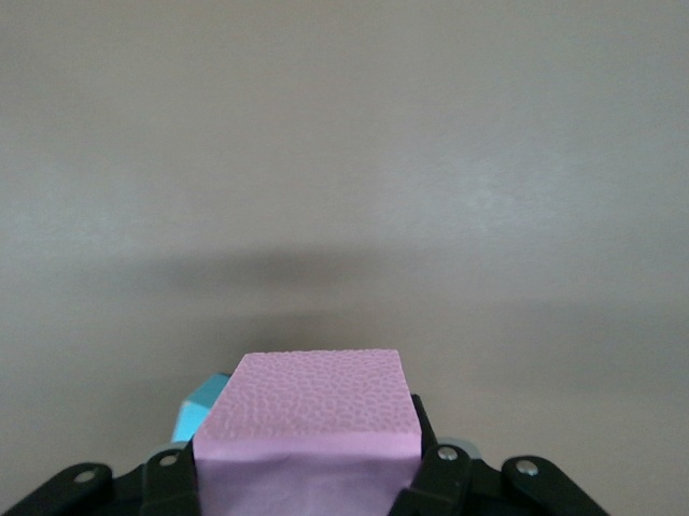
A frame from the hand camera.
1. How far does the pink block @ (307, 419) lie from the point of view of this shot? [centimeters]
11.1
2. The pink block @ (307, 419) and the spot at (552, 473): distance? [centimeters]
6.3
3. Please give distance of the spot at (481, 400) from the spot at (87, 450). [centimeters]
34.6
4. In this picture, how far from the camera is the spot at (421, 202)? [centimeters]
32.6
